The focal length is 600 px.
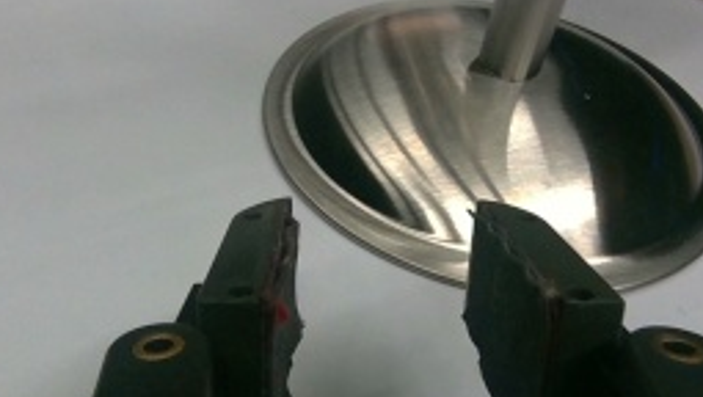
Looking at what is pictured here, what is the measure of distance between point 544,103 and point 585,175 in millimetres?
30

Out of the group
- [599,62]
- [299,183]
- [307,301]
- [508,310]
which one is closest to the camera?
[508,310]

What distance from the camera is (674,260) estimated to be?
159 millimetres

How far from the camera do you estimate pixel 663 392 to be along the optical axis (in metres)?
0.062

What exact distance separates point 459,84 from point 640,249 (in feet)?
0.255

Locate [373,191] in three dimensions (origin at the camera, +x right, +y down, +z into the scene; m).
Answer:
(0.006, -0.002, 0.165)

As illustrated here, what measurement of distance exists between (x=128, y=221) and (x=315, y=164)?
0.175ft

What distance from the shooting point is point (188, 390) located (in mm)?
61

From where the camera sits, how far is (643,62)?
8.80 inches

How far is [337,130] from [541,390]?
119mm

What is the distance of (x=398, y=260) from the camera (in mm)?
151

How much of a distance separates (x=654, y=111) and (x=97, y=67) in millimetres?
185

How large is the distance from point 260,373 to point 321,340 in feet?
0.205

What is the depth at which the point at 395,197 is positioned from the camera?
16.4 centimetres

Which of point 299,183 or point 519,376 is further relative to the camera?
point 299,183

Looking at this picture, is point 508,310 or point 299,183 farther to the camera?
point 299,183

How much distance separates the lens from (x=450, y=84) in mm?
201

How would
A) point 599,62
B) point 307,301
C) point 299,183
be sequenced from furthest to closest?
point 599,62
point 299,183
point 307,301

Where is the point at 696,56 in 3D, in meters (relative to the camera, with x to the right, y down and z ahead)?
(0.134, -0.055, 0.241)

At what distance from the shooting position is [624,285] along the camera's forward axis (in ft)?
0.497

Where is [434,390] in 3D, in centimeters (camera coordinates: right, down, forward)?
(1.8, 4.2, 12.8)

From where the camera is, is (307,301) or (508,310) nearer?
(508,310)

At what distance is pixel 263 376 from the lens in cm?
7.3
